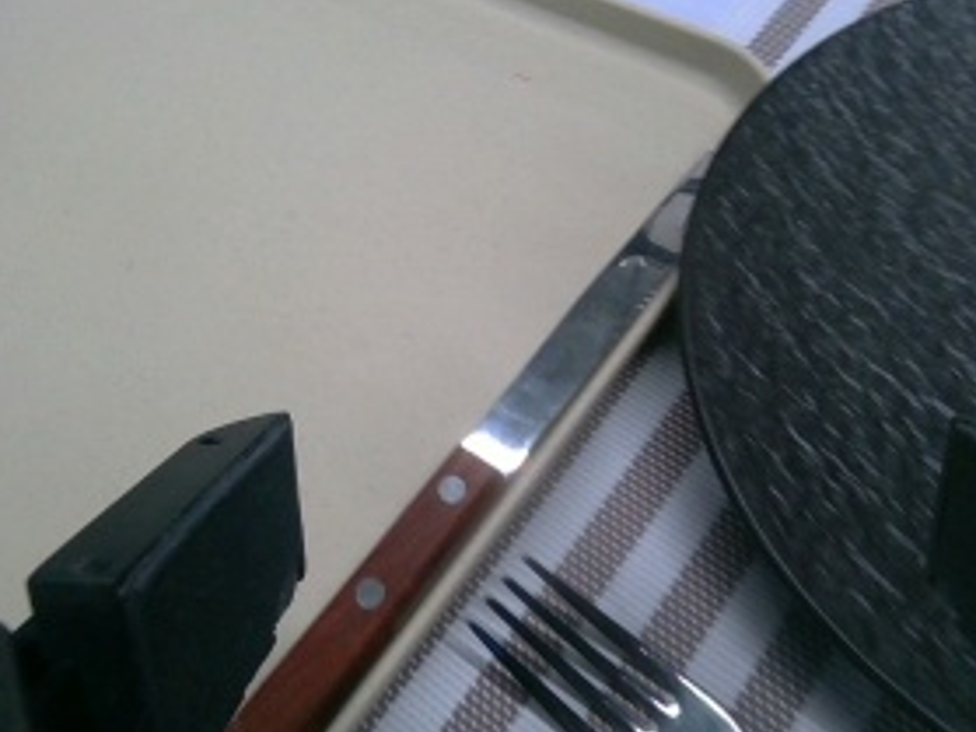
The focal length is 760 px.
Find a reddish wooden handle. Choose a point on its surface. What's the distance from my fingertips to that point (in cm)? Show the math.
Where the fingertips would meet: pixel (604, 450), depth: about 11.2 cm
Reddish wooden handle: pixel (292, 712), depth: about 14.8 cm
Ahead = object depth - fingertip depth = 14.8 - 11.2 = 3.6 cm
Right of the fingertips: about -5.8 cm
Down from the fingertips: about 5.3 cm
Total distance = sqrt(ahead^2 + right^2 + down^2) = sqrt(3.6^2 + (-5.8)^2 + 5.3^2) = 8.6 cm
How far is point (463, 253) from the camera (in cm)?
20.5
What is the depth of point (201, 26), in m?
0.26
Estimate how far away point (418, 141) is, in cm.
22.5
